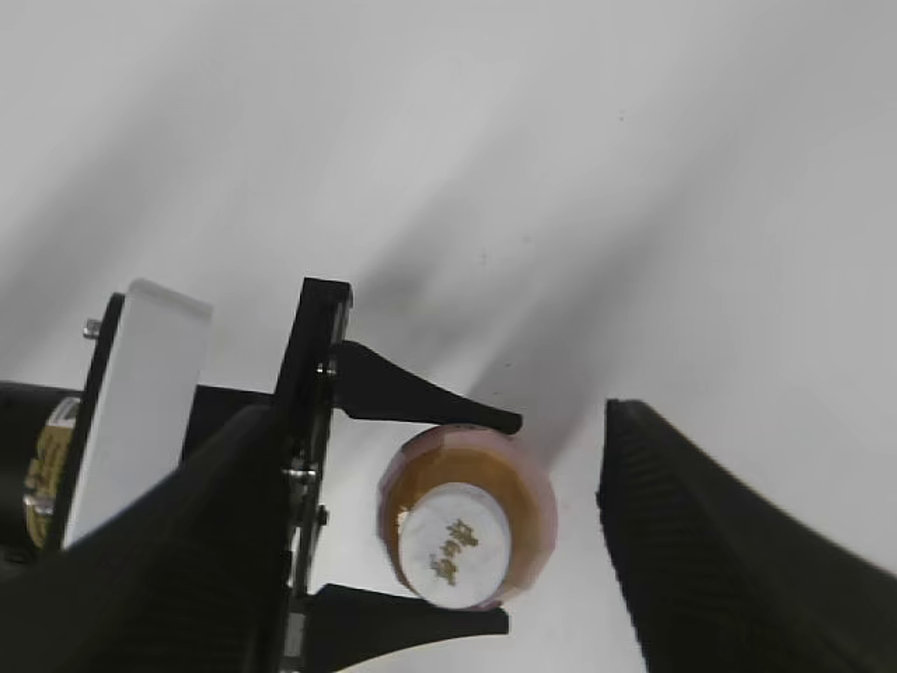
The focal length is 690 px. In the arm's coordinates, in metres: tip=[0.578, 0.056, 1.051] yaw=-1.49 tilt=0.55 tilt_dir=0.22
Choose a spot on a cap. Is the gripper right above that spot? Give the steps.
Cap: at (454, 541)
Where the gripper would land: (468, 422)
Gap right in the image: about -0.002 m
Gap up in the image: about -0.028 m
Image right, in the arm's axes = (cos(yaw), sin(yaw)) = (cos(-1.49), sin(-1.49)) = (0.081, -0.997)
Image up, in the arm's axes = (-sin(yaw), cos(yaw)) = (0.997, 0.081)
Move = gap right * image right + gap up * image up = -0.002 * (0.081, -0.997) + (-0.028) * (0.997, 0.081) = (-0.028, 0.000) m
New position = tip + move = (0.578, 0.056) + (-0.028, 0.000) = (0.550, 0.056) m
Distance to move = sqrt((-0.028)^2 + 0.000^2) = 0.028 m
Lined up (within 0.02 m)? 0.028 >= 0.02, so no
